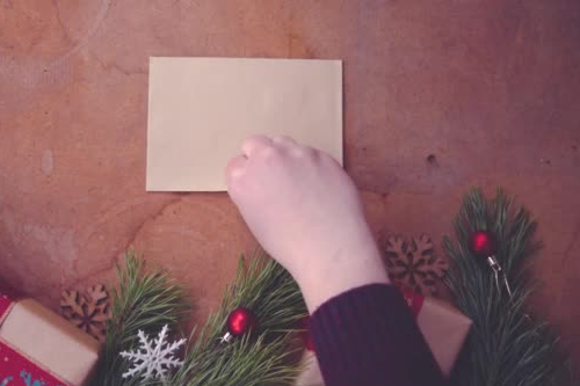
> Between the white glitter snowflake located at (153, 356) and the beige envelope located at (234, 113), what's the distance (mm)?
213 mm
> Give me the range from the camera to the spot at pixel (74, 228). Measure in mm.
531 mm
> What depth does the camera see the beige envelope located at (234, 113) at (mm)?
534 mm
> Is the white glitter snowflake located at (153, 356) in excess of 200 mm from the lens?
yes
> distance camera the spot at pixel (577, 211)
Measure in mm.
541 mm
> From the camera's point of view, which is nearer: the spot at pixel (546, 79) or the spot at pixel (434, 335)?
the spot at pixel (434, 335)
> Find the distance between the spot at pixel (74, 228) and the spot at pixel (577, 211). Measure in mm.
436 mm
